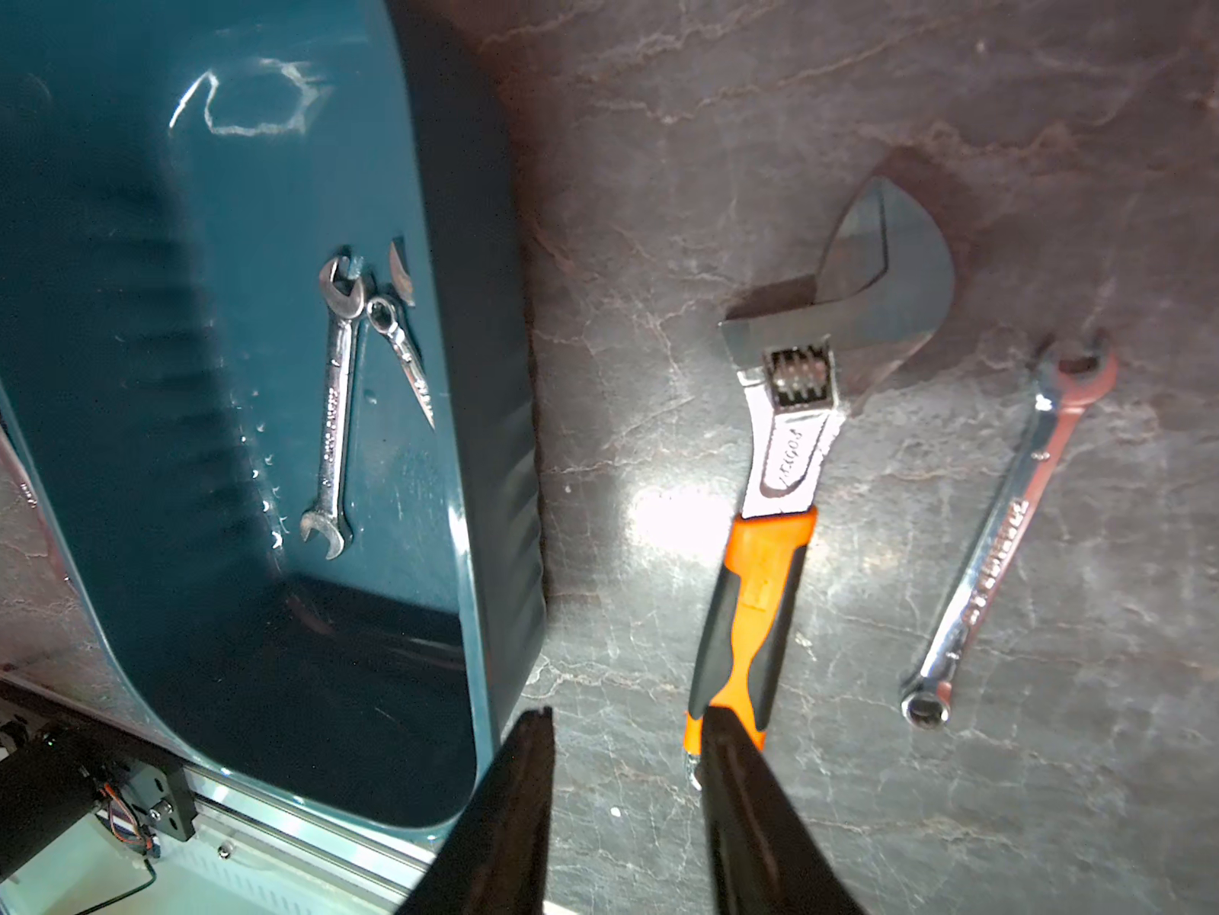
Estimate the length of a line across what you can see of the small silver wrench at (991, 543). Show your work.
Physical size ≈ 11.7 cm
Endpoints: (906, 717), (1089, 348)
Size in pixels = √((1089 − 906)² + (717 − 348)²) = 412 px
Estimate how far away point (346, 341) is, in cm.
19.2
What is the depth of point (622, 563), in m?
0.191
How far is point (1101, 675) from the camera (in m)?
0.151
